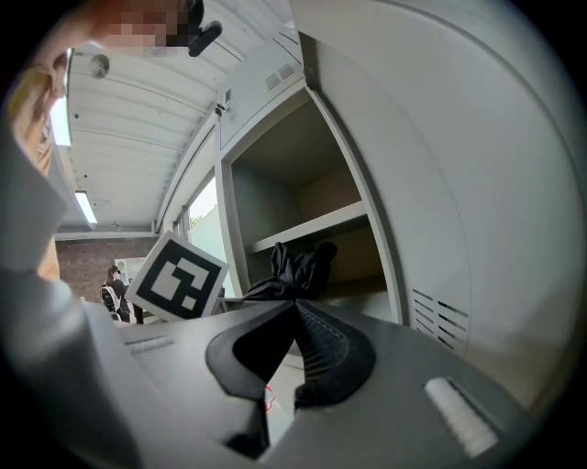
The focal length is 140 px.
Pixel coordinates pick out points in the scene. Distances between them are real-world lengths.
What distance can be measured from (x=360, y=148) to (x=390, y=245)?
0.107 metres

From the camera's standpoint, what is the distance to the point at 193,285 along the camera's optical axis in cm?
9.5

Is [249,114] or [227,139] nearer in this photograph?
[249,114]

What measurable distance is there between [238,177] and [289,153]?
145 mm

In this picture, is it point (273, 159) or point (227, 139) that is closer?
point (227, 139)

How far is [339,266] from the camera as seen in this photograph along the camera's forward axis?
1.785 ft

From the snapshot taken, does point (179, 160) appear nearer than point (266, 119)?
No

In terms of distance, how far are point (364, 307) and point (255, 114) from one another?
47.6cm

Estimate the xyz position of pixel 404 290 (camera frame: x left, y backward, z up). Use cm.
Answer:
(-10.9, -11.0, -5.8)

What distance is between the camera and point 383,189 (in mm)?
117

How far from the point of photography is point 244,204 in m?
0.314

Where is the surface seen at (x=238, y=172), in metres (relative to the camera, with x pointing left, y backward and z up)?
(0.142, -0.315, 0.150)

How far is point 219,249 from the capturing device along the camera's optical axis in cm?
170.5

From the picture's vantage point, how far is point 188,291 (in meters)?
0.090

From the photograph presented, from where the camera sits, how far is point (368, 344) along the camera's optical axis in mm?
48

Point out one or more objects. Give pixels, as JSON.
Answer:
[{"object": "umbrella", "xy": [297, 263]}]

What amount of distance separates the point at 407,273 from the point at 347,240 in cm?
43.3

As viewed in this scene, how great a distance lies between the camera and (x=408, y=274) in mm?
107
